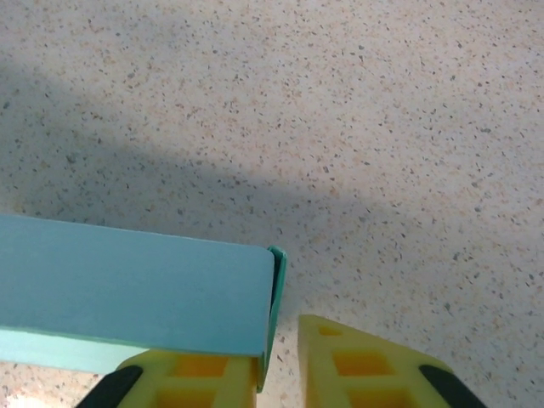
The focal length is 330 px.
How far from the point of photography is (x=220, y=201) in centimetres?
21.2

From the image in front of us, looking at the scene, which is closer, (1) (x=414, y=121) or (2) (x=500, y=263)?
(2) (x=500, y=263)

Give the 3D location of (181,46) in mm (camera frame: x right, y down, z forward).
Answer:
(-68, -120, 246)

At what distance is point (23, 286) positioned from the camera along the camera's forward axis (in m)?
0.07

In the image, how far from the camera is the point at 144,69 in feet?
0.78

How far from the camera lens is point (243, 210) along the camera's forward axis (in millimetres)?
211

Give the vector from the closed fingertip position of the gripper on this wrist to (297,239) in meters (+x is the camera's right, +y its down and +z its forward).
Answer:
(0.013, -0.015, 0.114)

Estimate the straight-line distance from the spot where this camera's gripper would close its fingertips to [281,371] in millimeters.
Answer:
108

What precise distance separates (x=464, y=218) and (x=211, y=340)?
19.9 centimetres

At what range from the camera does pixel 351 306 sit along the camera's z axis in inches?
7.73

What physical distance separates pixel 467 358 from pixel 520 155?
0.14 m

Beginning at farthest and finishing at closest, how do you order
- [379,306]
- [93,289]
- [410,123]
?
[410,123]
[379,306]
[93,289]

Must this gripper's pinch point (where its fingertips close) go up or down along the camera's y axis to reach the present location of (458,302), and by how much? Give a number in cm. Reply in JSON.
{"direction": "down", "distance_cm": 2.3}

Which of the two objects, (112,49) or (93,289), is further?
(112,49)

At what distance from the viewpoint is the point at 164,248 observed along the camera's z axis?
0.08 m

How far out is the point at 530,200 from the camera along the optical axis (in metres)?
0.22

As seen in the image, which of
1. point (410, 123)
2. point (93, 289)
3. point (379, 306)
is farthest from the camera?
point (410, 123)

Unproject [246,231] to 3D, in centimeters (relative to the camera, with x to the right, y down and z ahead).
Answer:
(-1.7, 1.5, 20.7)

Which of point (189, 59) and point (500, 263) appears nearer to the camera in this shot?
point (500, 263)

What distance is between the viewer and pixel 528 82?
0.25m

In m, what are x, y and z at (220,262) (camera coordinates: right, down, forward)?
(-0.013, 0.014, 0.082)

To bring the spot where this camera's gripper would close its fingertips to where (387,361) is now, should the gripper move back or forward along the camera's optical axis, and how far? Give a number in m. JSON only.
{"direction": "back", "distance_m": 0.027}

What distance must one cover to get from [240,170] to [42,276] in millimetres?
152

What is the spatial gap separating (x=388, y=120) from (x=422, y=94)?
0.04 meters

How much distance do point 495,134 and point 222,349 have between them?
0.25 meters

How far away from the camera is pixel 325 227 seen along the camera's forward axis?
21.0cm

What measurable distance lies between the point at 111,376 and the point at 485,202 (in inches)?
9.25
